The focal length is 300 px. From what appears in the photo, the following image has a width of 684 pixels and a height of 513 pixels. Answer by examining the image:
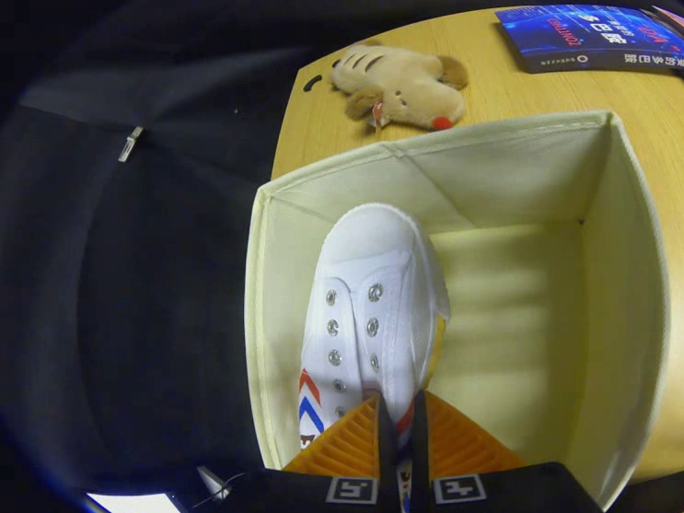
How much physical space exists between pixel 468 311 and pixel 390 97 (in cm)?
27.8

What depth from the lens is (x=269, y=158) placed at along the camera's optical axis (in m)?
0.95

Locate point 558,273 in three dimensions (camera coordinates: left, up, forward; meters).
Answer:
(-0.180, -0.014, 0.207)

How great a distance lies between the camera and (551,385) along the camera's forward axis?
0.623 ft

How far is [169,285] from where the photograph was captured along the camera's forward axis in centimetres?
75.3

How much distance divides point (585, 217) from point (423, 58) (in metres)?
0.29

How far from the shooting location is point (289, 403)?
190 millimetres

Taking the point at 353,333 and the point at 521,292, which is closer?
the point at 353,333

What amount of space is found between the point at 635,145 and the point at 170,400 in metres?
1.09

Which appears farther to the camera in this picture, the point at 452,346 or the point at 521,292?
the point at 452,346

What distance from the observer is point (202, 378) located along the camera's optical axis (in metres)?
0.75

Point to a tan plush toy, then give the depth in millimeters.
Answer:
(401, 87), 284 millimeters

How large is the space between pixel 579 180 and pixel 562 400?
0.686 ft

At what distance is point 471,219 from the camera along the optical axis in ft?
0.76

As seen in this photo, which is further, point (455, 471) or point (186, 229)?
point (186, 229)

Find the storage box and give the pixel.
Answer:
(622,302)

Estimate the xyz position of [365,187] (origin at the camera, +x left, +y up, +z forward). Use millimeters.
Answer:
(-13, 49, 182)

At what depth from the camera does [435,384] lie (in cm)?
26.2

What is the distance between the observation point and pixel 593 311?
170 mm
